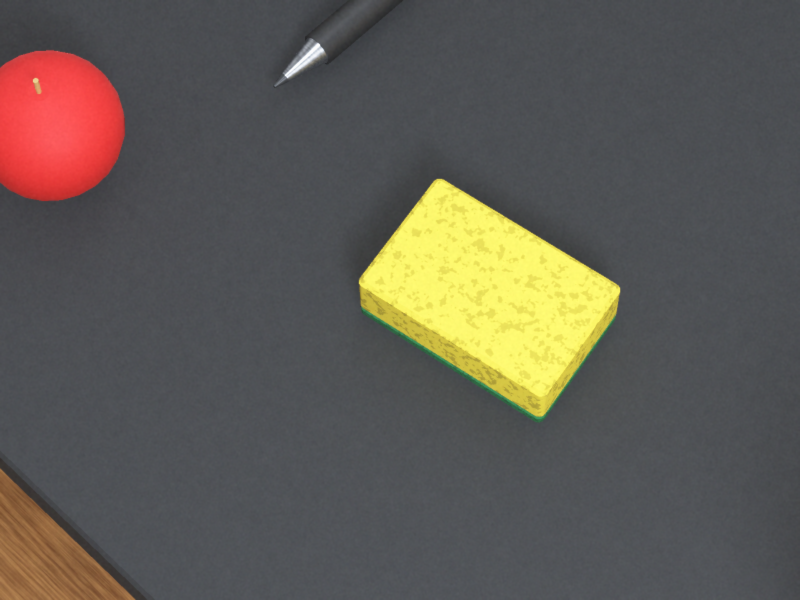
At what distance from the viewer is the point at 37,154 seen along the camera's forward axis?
3.645ft

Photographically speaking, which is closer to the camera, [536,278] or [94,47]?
[536,278]

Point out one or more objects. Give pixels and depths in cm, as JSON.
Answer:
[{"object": "sponge", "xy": [488, 299], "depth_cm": 110.1}]

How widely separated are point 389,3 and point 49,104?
0.183 m

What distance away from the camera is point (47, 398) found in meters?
1.120

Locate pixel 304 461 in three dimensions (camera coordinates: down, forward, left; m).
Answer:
(0.073, 1.105, 0.043)

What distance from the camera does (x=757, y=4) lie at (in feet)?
3.945

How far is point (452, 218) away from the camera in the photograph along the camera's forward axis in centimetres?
111.8

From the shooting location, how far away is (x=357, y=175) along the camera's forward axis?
116.6 cm

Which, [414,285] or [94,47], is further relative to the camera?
[94,47]

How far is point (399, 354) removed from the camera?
112.7cm

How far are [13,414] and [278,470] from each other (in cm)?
12.5

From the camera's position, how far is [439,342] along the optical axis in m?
1.104

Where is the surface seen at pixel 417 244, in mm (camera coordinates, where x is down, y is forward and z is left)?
(-25, 1112, -8)

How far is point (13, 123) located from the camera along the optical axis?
111.0 cm

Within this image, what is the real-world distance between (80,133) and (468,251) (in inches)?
7.29

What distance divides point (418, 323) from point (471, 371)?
3.4 centimetres
